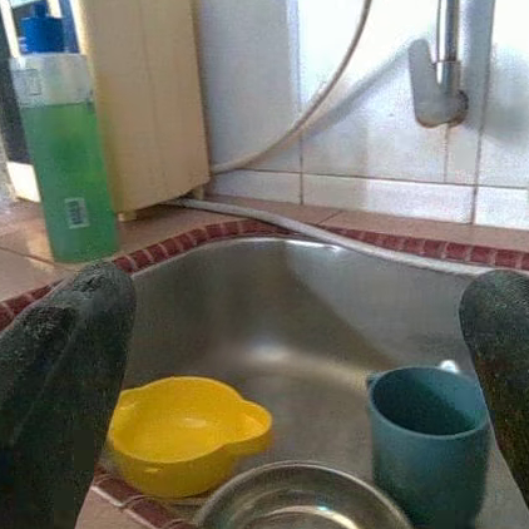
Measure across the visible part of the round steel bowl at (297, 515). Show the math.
Real size: about 13.6 cm
Edges: (196, 515), (404, 515)
Apparent size = 404 - 196 = 208 px
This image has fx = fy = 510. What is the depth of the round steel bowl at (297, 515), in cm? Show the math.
Depth = focal length * real size / apparent size = 510 * 13.6 / 208 = 33.3 cm
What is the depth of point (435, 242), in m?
0.432
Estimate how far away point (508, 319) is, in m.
0.086
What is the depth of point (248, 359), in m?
0.523
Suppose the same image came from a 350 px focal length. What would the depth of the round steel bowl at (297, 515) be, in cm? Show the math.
Depth = focal length * real size / apparent size = 350 * 13.6 / 208 = 22.9 cm
